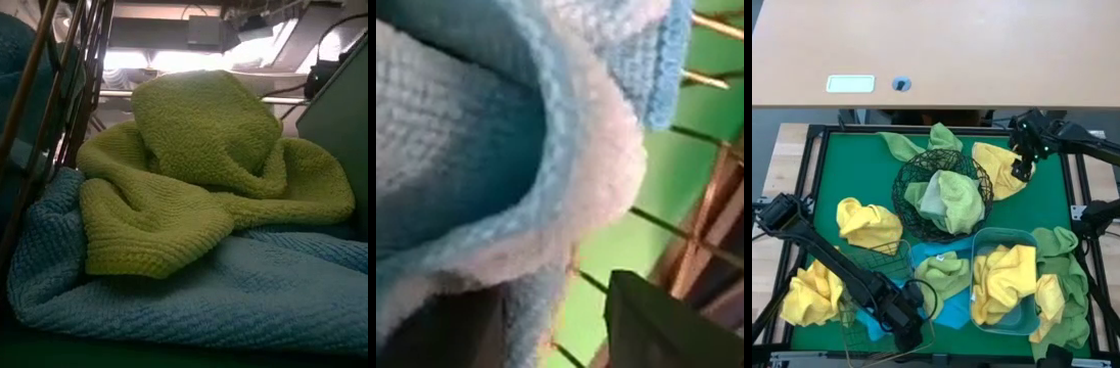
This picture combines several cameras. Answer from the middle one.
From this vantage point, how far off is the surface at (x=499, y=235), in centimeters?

around 8.0 centimeters

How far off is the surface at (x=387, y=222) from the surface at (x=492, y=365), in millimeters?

around 26 millimeters

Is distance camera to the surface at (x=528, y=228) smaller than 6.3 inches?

yes

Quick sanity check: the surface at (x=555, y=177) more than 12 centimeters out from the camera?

no

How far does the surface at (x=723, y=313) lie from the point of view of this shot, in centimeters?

around 20.2 centimeters

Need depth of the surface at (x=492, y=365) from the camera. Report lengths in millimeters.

around 85 millimeters

